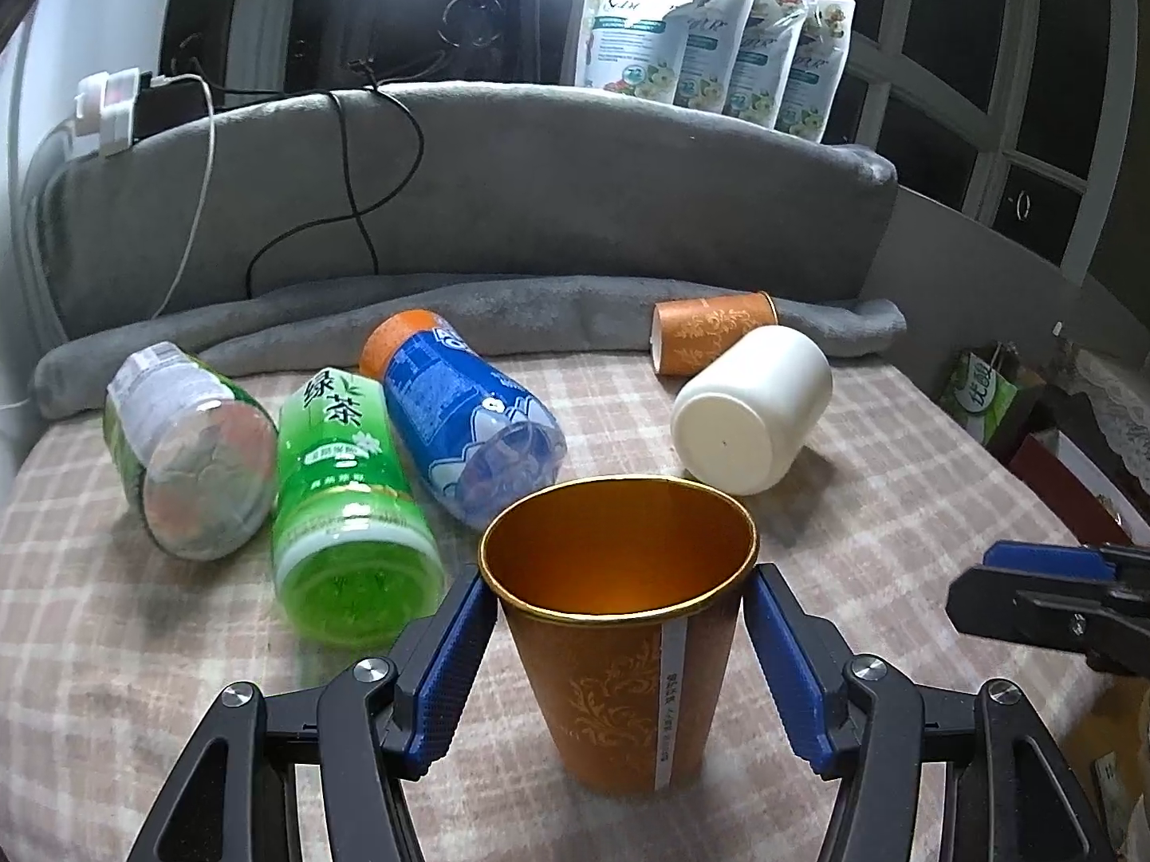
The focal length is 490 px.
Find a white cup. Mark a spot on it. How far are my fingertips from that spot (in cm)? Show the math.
Where the fingertips would meet: at (619, 574), depth: about 13.1 cm
White cup: at (742, 417), depth: about 23.0 cm
Ahead = object depth - fingertip depth = 23.0 - 13.1 = 9.9 cm
Right of the fingertips: about 5.8 cm
Down from the fingertips: about -4.8 cm
Total distance = sqrt(ahead^2 + right^2 + down^2) = sqrt(9.9^2 + 5.8^2 + (-4.8)^2) = 12.4 cm
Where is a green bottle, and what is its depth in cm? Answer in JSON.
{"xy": [357, 568], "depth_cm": 13.6}
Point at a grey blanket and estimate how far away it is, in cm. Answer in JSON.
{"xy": [317, 324], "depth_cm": 28.5}
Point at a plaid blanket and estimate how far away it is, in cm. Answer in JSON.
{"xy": [858, 518], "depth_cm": 26.6}
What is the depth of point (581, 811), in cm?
12.9
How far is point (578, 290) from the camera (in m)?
0.35
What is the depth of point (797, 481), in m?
0.29
